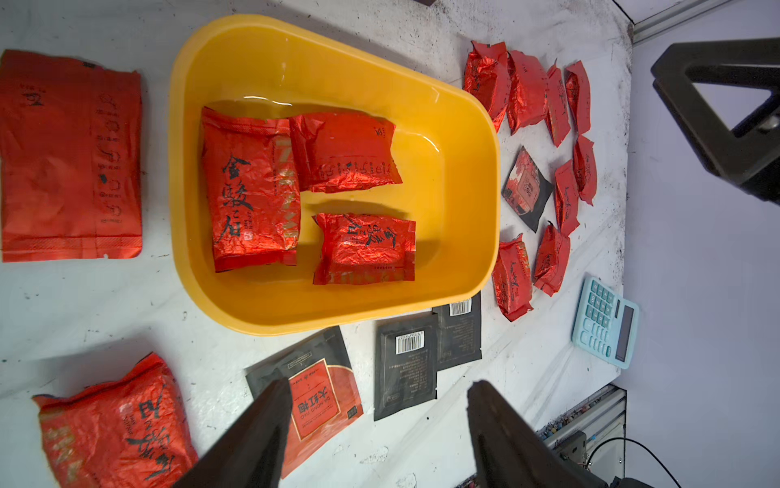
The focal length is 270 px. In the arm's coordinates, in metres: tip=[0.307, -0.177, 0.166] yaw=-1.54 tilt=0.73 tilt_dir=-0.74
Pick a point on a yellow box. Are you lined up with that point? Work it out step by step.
Yellow box: pixel (253, 66)
Spot straight below the gripper: (311, 334)
Error right in the image ≈ -0.030 m
Error up in the image ≈ 0.156 m
Image right, in the arm's axes = (cos(yaw), sin(yaw)) = (cos(-1.54), sin(-1.54)) = (0.031, -1.000)
Image up, in the arm's axes = (-sin(yaw), cos(yaw)) = (1.000, 0.031)
Move = error right × image right + error up × image up = -0.030 × (0.031, -1.000) + 0.156 × (1.000, 0.031) = (0.155, 0.035) m
New position = tip + move = (0.307, -0.177) + (0.155, 0.035) = (0.462, -0.142) m
Length of the move = √(0.155² + 0.035²) = 0.159 m
Lined up (within 0.02 m)? 0.159 ≥ 0.02, so no
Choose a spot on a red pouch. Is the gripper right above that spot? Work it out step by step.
Red pouch: pixel (69, 104)
Spot straight below the gripper: (311, 334)
Error right in the image ≈ -0.115 m
Error up in the image ≈ 0.121 m
Image right, in the arm's axes = (cos(yaw), sin(yaw)) = (cos(-1.54), sin(-1.54)) = (0.031, -1.000)
Image up, in the arm's axes = (-sin(yaw), cos(yaw)) = (1.000, 0.031)
Move = error right × image right + error up × image up = -0.115 × (0.031, -1.000) + 0.121 × (1.000, 0.031) = (0.117, 0.119) m
New position = tip + move = (0.307, -0.177) + (0.117, 0.119) = (0.424, -0.058) m
Length of the move = √(0.117² + 0.119²) = 0.167 m
Lined up (within 0.02 m)? 0.167 ≥ 0.02, so no
